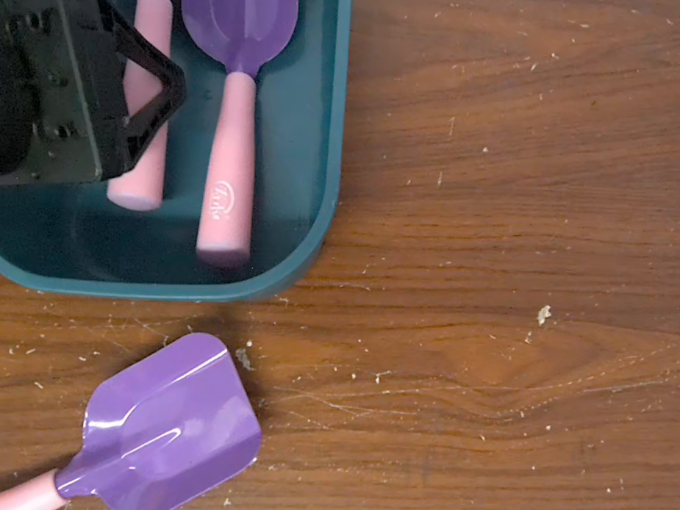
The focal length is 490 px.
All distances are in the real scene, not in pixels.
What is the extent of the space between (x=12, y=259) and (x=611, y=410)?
298 millimetres

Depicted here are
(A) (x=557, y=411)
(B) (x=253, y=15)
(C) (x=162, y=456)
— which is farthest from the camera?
(B) (x=253, y=15)

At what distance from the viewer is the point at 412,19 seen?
321 millimetres

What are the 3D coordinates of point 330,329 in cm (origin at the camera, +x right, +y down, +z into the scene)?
(-0.5, 3.9, 27.0)

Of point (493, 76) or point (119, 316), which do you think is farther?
point (493, 76)

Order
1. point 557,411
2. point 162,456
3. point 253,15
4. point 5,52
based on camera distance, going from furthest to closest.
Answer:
point 253,15, point 557,411, point 162,456, point 5,52

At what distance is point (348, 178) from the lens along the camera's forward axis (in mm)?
293

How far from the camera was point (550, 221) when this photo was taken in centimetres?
28.8

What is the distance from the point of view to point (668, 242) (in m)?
0.29

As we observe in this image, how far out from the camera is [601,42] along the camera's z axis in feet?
1.05

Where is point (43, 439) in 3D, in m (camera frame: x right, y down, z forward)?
(-0.159, 0.092, 0.253)

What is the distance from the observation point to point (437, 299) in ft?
0.90

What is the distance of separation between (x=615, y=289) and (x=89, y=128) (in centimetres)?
26.7

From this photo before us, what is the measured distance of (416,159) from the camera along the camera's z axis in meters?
0.30

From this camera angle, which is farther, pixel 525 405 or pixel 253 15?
pixel 253 15

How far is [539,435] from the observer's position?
0.841ft

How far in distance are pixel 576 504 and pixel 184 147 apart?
11.01 inches

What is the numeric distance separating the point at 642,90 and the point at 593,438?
0.640ft

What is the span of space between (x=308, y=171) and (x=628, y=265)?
0.19 meters

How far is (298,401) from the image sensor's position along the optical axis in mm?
259

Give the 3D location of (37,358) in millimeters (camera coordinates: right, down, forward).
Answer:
(-167, 54, 264)

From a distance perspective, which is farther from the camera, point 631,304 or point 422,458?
point 631,304

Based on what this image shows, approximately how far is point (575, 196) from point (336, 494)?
0.672 feet
